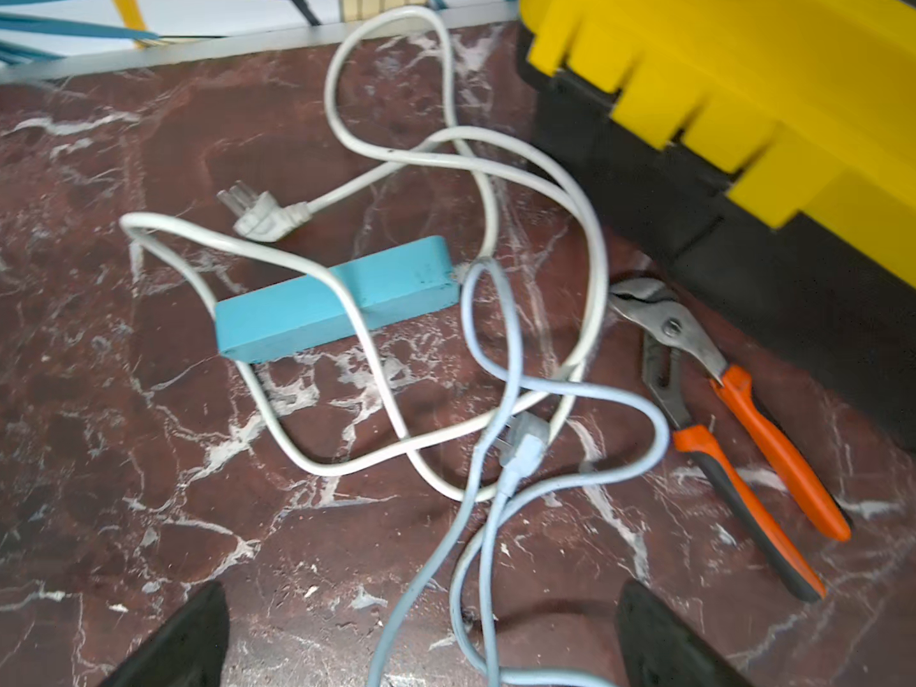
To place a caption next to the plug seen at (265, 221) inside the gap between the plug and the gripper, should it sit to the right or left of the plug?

Right.

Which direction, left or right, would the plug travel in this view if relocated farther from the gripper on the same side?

Left.

